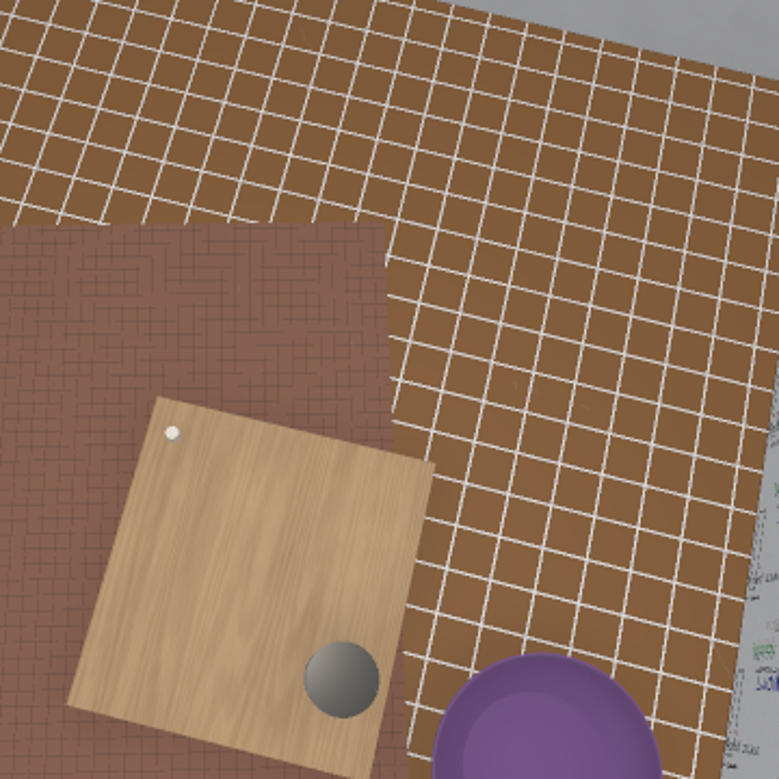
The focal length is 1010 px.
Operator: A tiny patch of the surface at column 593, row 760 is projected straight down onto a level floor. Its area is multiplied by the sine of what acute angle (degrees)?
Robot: 89°
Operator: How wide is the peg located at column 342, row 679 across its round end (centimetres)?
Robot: 4 centimetres
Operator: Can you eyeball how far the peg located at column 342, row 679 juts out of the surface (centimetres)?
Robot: 6 centimetres
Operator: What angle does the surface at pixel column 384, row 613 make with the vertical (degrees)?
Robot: 90°
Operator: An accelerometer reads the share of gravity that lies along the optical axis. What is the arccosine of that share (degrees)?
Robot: 17°
